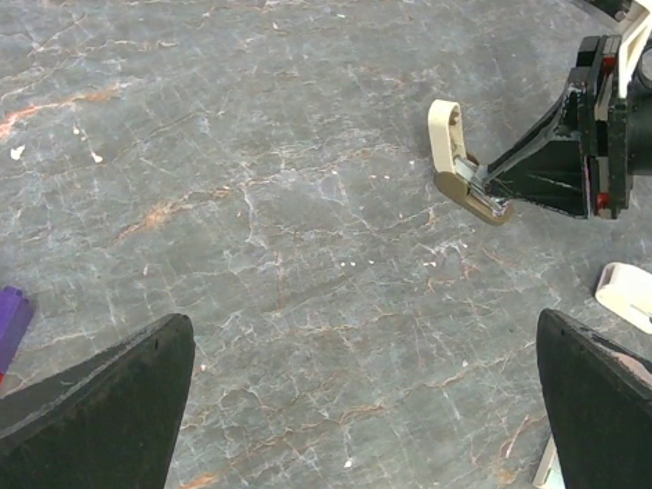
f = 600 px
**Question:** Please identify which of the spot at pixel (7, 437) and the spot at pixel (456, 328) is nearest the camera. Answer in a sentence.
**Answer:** Pretty sure it's the spot at pixel (7, 437).

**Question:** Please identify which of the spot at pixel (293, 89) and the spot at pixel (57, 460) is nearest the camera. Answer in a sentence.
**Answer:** Pretty sure it's the spot at pixel (57, 460).

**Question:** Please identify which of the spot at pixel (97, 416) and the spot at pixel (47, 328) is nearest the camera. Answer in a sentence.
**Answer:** Pretty sure it's the spot at pixel (97, 416).

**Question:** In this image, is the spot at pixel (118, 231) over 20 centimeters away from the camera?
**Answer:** Yep.

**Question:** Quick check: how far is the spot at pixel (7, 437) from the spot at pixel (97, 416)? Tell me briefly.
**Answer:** Approximately 2.0 centimeters.

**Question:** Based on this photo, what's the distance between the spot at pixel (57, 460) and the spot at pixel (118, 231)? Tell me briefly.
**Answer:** Estimated: 32.1 centimeters.

